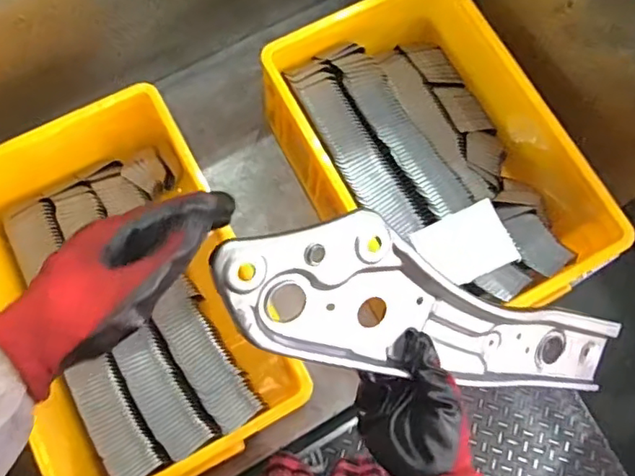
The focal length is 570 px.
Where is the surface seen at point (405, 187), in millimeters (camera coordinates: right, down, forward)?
(128, -74, 839)

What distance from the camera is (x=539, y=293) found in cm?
75.9

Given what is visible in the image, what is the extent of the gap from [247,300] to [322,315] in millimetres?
69

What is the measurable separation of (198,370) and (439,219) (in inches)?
15.88

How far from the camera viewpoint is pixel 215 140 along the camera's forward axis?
986 mm

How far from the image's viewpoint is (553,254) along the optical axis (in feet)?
2.66

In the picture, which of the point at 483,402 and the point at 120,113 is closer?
the point at 120,113

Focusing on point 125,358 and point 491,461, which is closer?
point 125,358

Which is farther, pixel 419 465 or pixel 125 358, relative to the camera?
pixel 125 358

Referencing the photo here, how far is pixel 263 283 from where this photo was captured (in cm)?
38.6

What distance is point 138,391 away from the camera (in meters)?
0.81

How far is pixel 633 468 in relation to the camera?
5.684 feet

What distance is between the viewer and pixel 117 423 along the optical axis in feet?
2.61

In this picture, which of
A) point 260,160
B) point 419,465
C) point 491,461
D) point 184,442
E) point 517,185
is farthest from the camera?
point 491,461

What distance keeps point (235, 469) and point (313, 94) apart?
0.57 meters

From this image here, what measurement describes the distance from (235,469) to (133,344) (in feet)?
0.78

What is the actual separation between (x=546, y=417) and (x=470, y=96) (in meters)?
0.80

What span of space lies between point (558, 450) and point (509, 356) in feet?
3.08

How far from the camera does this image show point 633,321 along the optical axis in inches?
67.18

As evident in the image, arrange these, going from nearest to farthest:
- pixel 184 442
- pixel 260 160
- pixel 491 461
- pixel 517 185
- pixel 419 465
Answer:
pixel 419 465 < pixel 184 442 < pixel 517 185 < pixel 260 160 < pixel 491 461

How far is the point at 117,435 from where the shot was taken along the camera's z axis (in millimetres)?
792

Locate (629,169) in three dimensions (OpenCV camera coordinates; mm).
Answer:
(458, -100, 852)

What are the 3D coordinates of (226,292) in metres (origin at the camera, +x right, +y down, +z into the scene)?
(-0.060, 0.036, 0.375)
